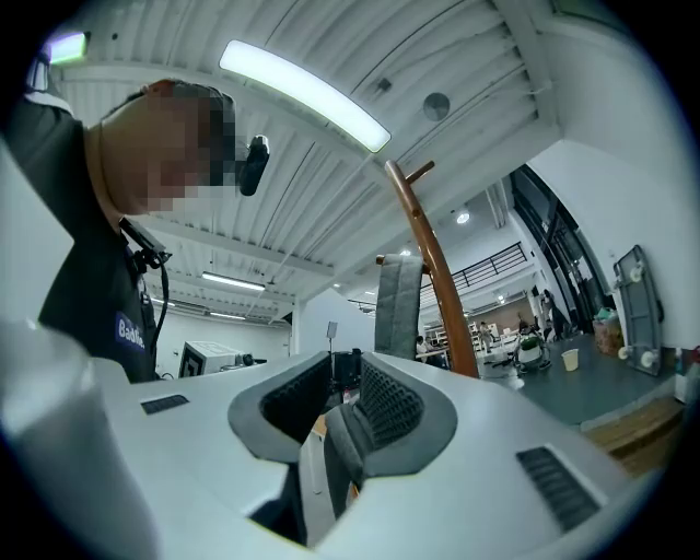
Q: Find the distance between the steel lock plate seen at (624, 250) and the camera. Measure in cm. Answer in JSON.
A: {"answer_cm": null}
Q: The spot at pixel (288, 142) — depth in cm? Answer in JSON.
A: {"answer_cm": 115}
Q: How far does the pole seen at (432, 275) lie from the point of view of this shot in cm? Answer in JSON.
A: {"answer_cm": 23}
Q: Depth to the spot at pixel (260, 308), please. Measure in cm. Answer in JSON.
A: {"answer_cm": 385}
